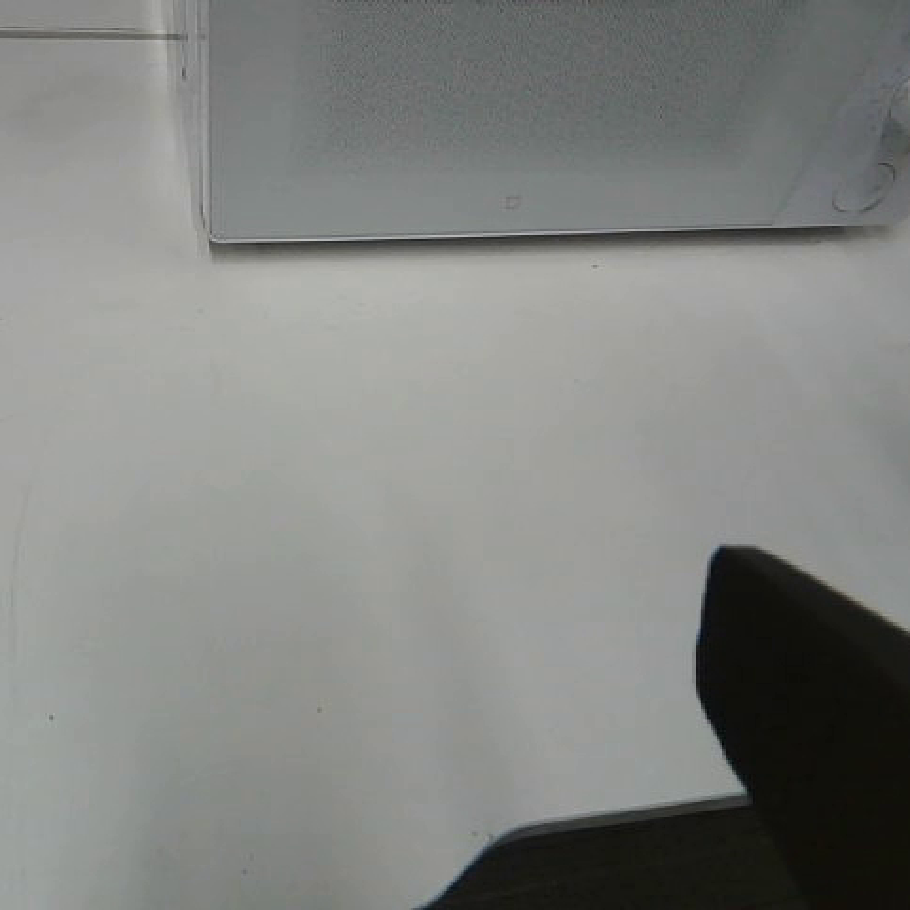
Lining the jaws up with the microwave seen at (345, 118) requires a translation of 0.014 meters right and 0.044 meters up.
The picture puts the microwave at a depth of 0.468 meters.
